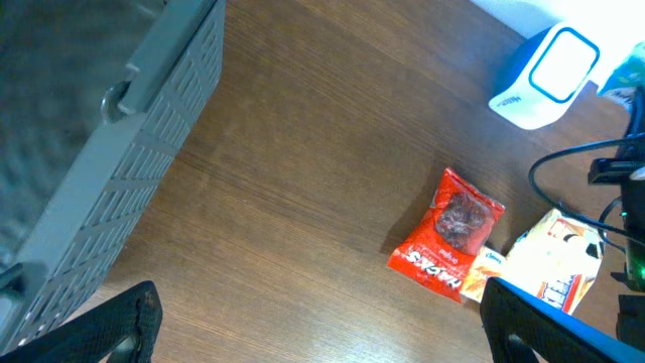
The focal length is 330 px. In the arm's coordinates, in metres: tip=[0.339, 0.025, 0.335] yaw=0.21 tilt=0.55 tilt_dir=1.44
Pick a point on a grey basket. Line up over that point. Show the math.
Grey basket: at (63, 243)
Where the gripper would land: (269, 222)
Offset right in the image ~ -0.105 m
Offset up in the image ~ 0.007 m (measured parallel to the ground, though from here the point appears below the landing spot)
Image right, in the arm's axes = (cos(yaw), sin(yaw)) = (cos(0.21), sin(0.21)) = (0.978, 0.208)
Image up, in the arm's axes = (-sin(yaw), cos(yaw)) = (-0.208, 0.978)
Move = offset right * image right + offset up * image up = -0.105 * (0.978, 0.208) + 0.007 * (-0.208, 0.978) = (-0.104, -0.015) m
Target = tip + move = (0.339, 0.025) + (-0.104, -0.015) = (0.235, 0.010) m
Length of the move = sqrt((-0.104)**2 + (-0.015)**2) = 0.105 m
Lined up before the move (within 0.02 m)? 0.105 >= 0.02, so no
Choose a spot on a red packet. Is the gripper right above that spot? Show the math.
Red packet: at (433, 258)
Where the gripper would land: (269, 222)
Offset right in the image ~ 0.222 m
Offset up in the image ~ -0.047 m
Image right, in the arm's axes = (cos(yaw), sin(yaw)) = (cos(0.21), sin(0.21)) = (0.978, 0.208)
Image up, in the arm's axes = (-sin(yaw), cos(yaw)) = (-0.208, 0.978)
Move = offset right * image right + offset up * image up = 0.222 * (0.978, 0.208) + (-0.047) * (-0.208, 0.978) = (0.227, 0.000) m
Target = tip + move = (0.339, 0.025) + (0.227, 0.000) = (0.566, 0.025) m
Length of the move = sqrt(0.227**2 + 0.000**2) = 0.227 m
Lined up (within 0.02 m)? 0.227 >= 0.02, so no
